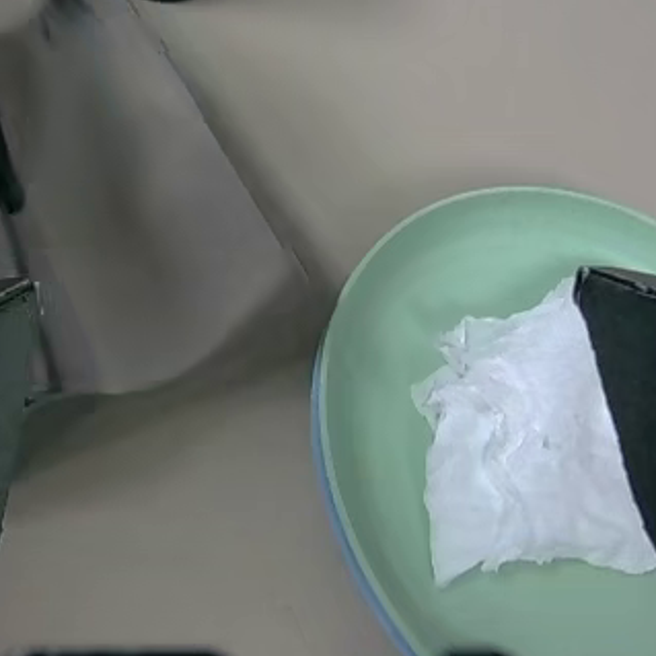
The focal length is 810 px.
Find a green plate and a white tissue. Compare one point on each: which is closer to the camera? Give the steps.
Green plate: pixel (488, 251), depth ≈ 30.7 cm
White tissue: pixel (525, 461), depth ≈ 25.8 cm
Depths: 25.8 < 30.7
Closer to the camera: white tissue
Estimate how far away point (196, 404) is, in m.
0.27
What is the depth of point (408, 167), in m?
0.35
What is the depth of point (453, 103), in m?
0.37
